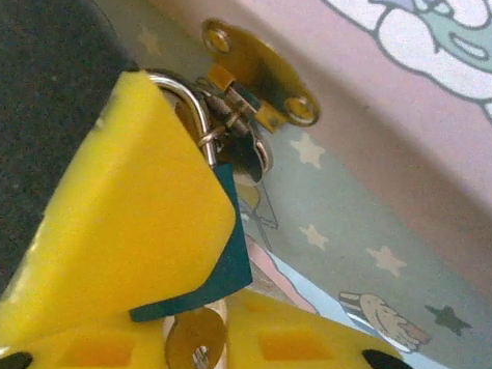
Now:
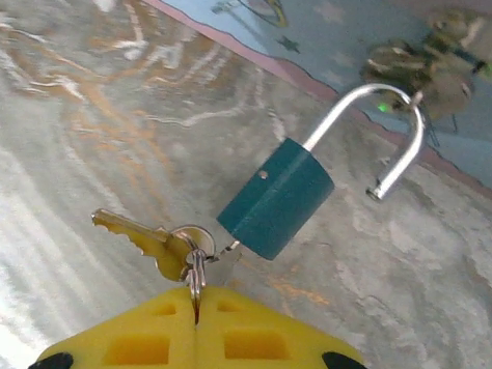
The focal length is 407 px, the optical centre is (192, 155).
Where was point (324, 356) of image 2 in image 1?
on the gripper
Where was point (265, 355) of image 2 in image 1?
on the gripper
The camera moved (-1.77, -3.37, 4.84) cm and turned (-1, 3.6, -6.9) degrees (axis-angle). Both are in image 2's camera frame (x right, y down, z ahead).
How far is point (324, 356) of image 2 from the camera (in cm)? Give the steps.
In image 1: it moves with the camera, so can't triangulate
Estimated depth ≈ 6.2 cm
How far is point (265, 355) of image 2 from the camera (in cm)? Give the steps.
In image 1: it moves with the camera, so can't triangulate
Estimated depth ≈ 7.3 cm
